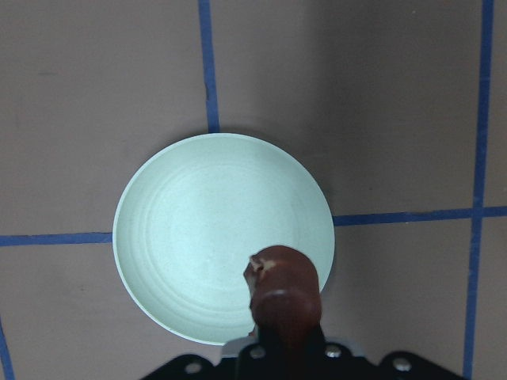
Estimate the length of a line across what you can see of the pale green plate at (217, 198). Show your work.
Physical size ≈ 19.8 cm
Edges: (127, 289), (311, 177)
Apparent size = √((311 - 127)² + (289 - 177)²) = 215 px
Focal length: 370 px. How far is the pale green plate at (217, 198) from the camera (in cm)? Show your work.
Distance = focal length · physical size / apparent size = 370 · 19.8 / 215 = 34.1 cm
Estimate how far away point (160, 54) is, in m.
0.325
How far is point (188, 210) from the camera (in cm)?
34.6
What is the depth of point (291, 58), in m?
0.323
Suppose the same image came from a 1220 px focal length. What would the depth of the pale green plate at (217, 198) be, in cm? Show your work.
Distance = focal length · physical size / apparent size = 1220 · 19.8 / 215 = 112.4 cm
